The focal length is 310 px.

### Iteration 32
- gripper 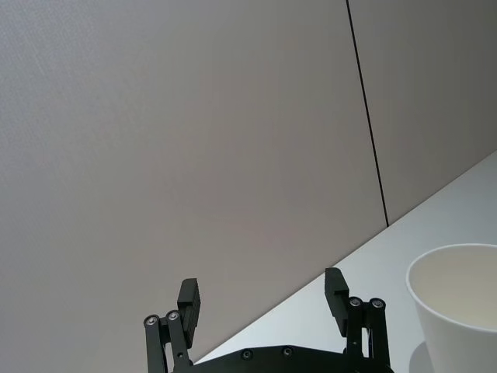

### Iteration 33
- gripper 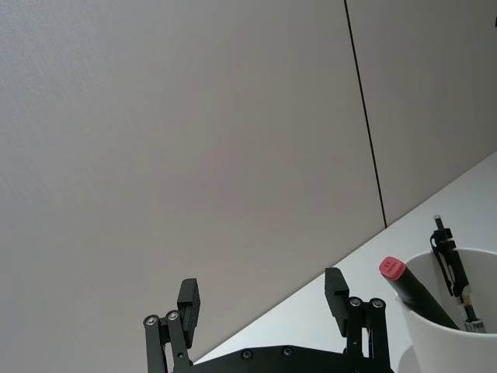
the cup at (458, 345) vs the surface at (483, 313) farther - The surface at (483, 313).
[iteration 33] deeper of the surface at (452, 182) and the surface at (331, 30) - The surface at (452, 182).
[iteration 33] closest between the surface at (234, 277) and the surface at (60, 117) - The surface at (60, 117).
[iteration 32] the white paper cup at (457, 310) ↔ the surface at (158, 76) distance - 34.0 cm.
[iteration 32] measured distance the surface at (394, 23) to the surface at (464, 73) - 21.1 cm.
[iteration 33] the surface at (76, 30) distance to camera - 26.9 cm.
